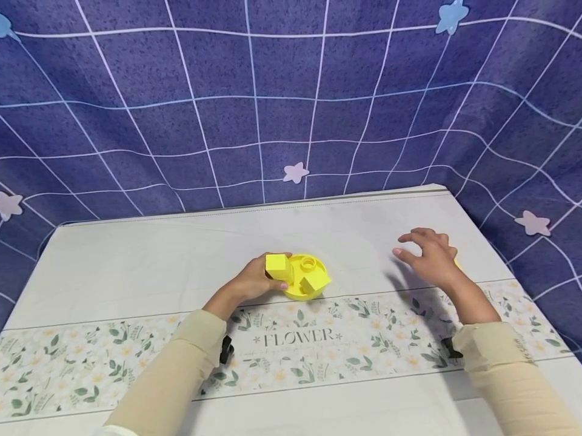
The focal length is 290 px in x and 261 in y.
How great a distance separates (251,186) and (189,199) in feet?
0.499

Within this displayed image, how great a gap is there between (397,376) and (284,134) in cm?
51.8

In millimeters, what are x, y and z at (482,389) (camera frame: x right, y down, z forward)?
(242, 241, 367)

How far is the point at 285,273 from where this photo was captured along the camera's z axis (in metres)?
0.524

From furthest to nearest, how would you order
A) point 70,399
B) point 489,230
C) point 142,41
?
1. point 489,230
2. point 70,399
3. point 142,41

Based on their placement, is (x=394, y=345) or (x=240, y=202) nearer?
(x=394, y=345)

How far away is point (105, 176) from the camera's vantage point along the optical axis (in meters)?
0.587

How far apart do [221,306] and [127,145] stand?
37.7cm

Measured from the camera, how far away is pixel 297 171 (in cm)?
66.4

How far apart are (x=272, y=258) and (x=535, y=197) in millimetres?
506

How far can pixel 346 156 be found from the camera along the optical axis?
0.643m

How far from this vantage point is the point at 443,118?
607mm

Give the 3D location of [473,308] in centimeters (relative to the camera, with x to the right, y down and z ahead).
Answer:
(25.5, 14.0, 40.3)

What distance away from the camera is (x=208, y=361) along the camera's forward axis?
396 millimetres

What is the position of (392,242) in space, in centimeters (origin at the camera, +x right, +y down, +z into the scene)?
(23.0, 6.2, 65.2)

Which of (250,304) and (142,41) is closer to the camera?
(142,41)

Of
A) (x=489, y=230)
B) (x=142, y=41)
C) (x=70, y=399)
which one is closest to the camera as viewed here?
(x=142, y=41)

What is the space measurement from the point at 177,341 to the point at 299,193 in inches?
17.87

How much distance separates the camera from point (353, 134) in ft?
1.905

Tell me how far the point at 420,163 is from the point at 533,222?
0.263 meters

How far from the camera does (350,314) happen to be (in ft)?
1.774

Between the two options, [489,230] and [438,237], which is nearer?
[438,237]

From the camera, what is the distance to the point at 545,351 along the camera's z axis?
0.488m
